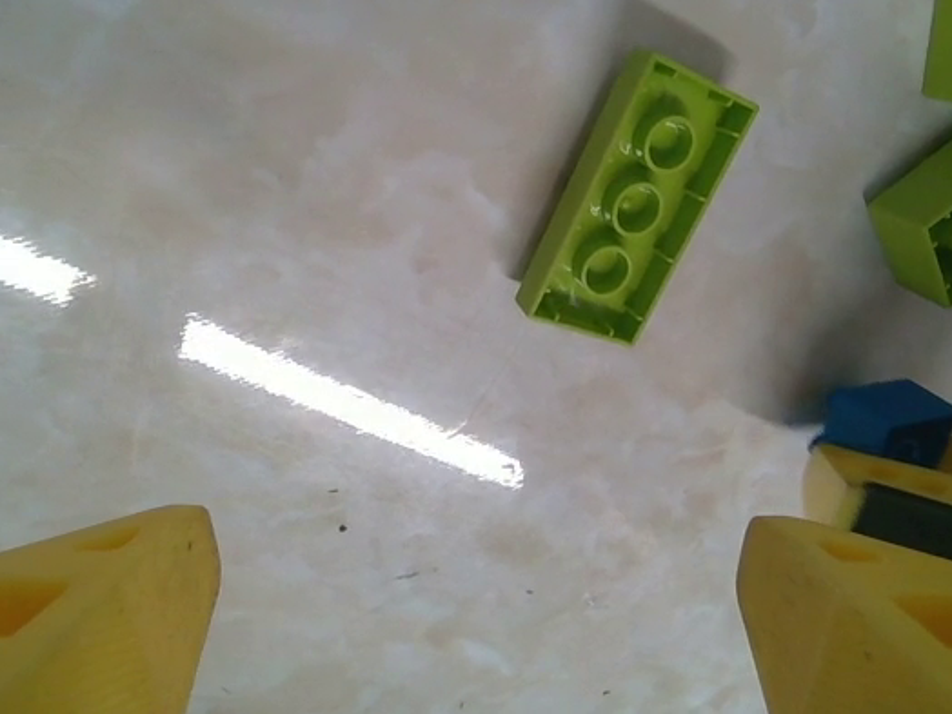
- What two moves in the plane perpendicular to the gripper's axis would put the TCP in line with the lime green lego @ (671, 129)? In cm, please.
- Before approaching the lime green lego @ (671, 129), the arm must first move 4.3 centimetres right and 3.3 centimetres up.
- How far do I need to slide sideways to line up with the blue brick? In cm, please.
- With respect to the gripper tips, the lateral displacement of the blue brick is 11.7 centimetres right.
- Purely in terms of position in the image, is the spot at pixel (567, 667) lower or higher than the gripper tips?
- The spot at pixel (567, 667) is lower in the image.
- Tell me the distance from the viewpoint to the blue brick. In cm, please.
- The camera is separated from the blue brick by 19.8 centimetres.
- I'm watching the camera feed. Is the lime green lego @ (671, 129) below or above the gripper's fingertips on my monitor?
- In the photo, the lime green lego @ (671, 129) is above the gripper's fingertips.
